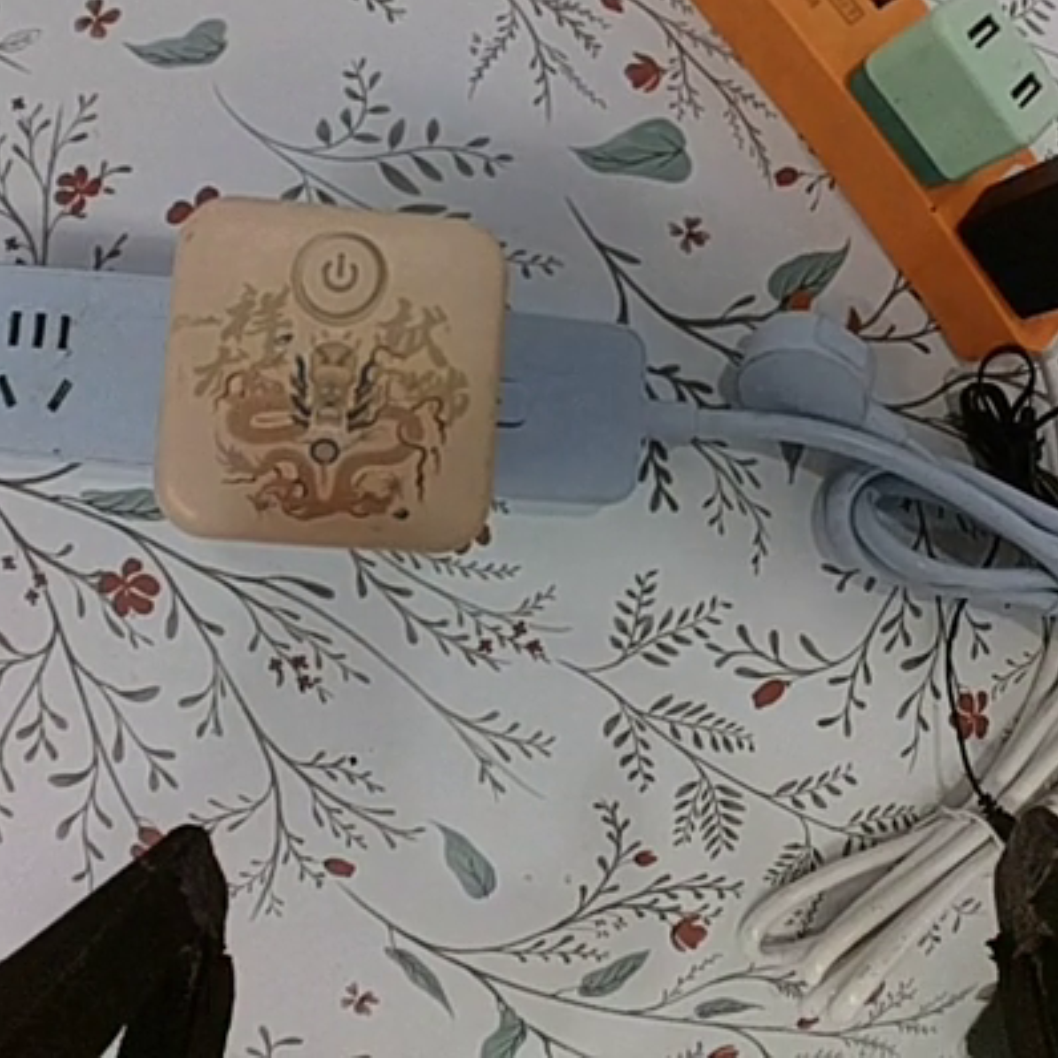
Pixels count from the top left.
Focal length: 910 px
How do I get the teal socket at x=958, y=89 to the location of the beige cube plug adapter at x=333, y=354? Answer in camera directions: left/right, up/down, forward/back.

left by 5.1 inches, down by 2.8 inches and back by 2.4 inches

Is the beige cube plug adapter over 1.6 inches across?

yes

